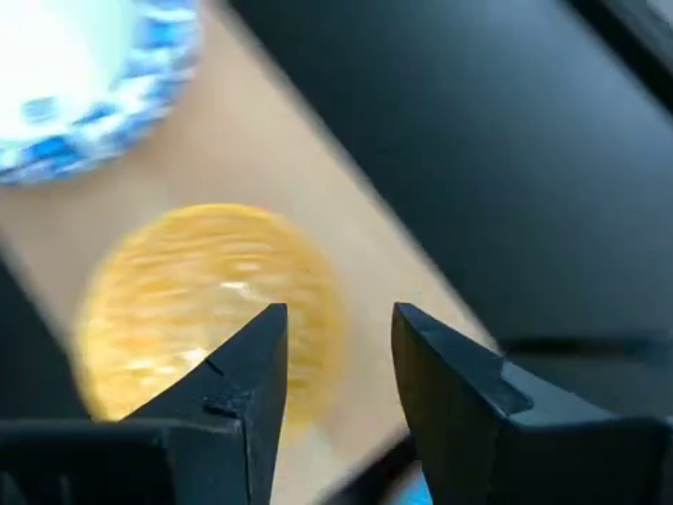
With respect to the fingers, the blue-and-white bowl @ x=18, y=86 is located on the left.
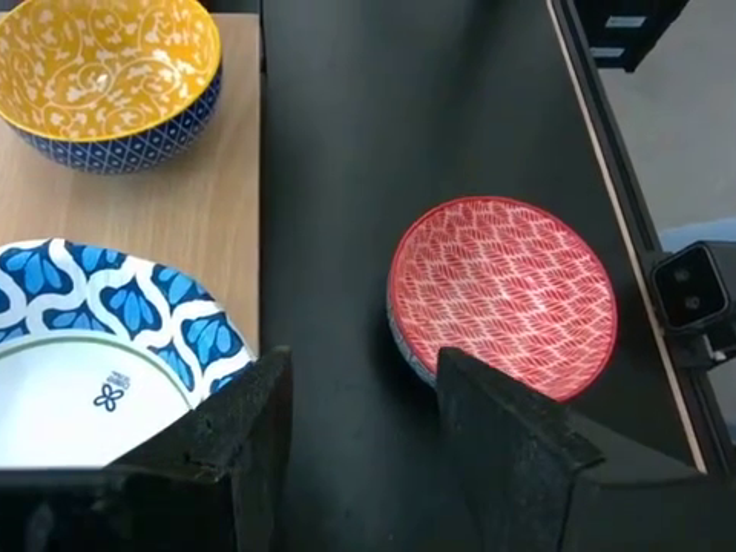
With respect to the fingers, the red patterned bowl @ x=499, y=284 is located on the right.
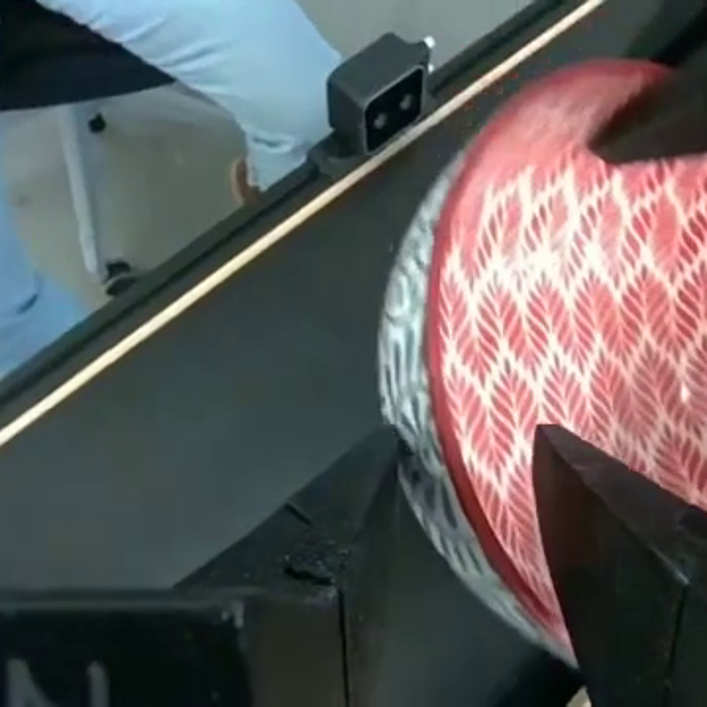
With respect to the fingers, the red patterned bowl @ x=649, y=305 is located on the right.
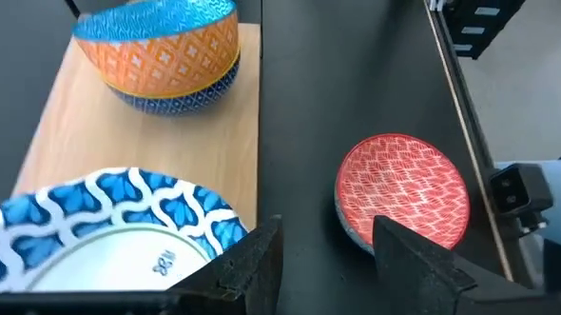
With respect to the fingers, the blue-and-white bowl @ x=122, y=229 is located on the left.
